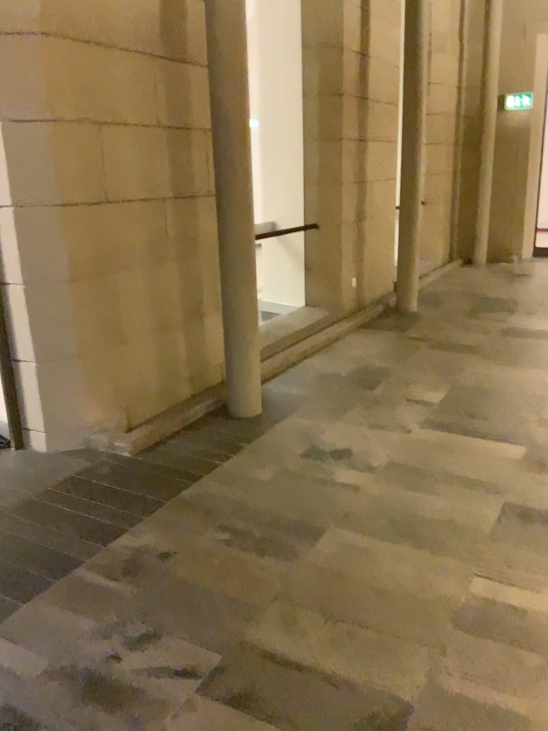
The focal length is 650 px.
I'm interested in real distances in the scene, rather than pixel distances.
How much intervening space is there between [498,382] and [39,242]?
3099mm

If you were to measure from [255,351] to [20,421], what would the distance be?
1.38 meters

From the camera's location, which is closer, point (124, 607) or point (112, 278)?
point (124, 607)

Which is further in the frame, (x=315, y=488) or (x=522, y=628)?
(x=315, y=488)

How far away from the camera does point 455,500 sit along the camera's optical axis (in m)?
2.96

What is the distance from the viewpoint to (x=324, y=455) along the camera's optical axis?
3.45 m

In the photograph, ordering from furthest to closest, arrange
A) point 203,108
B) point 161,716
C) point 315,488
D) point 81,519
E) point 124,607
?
point 203,108
point 315,488
point 81,519
point 124,607
point 161,716

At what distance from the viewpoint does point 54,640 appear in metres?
2.11

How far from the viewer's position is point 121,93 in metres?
3.50

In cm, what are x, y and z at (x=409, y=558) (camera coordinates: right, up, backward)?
(53, -75, -252)

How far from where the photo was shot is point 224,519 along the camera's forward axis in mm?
2844

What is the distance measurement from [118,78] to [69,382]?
1655 millimetres

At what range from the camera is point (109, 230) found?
356 centimetres

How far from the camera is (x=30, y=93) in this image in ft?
9.98

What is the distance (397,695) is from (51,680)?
1.03 m

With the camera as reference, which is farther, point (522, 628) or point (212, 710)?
point (522, 628)

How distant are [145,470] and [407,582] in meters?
1.52

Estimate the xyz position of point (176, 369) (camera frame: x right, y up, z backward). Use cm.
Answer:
(-64, -3, -426)

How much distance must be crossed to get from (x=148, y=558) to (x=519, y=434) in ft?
7.26

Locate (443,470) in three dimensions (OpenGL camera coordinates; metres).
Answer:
(0.85, -0.53, -3.25)

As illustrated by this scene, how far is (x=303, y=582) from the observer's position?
2397 mm

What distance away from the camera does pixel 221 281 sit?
3.99m

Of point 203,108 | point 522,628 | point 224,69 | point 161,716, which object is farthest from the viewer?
point 203,108
